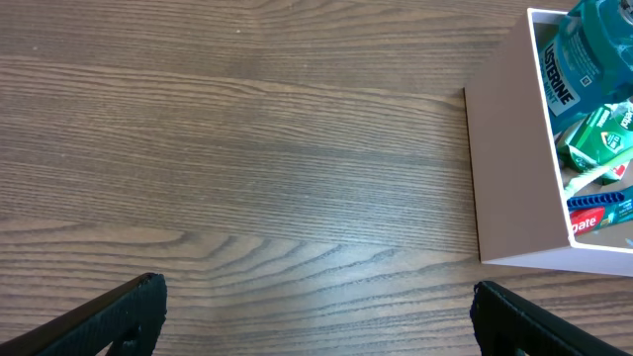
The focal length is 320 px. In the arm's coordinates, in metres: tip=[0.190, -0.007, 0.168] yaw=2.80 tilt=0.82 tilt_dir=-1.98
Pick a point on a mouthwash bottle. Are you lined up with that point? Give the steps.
Mouthwash bottle: pixel (586, 58)
Going straight down, the gripper lands at: (300, 296)
Error right in the picture ≈ 0.184 m
Error up in the picture ≈ 0.150 m
Picture right, in the arm's axes = (cos(yaw), sin(yaw)) = (cos(2.80), sin(2.80)) = (-0.942, 0.335)
Picture up, in the arm's axes = (-sin(yaw), cos(yaw)) = (-0.335, -0.942)
Move = error right × picture right + error up × picture up = 0.184 × (-0.942, 0.335) + 0.150 × (-0.335, -0.942) = (-0.224, -0.080) m
Goal = tip + move = (0.190, -0.007) + (-0.224, -0.080) = (-0.034, -0.087) m
Distance to move = √((-0.224)² + (-0.080)²) = 0.238 m
Lined up (within 0.02 m)? 0.238 ≥ 0.02, so no
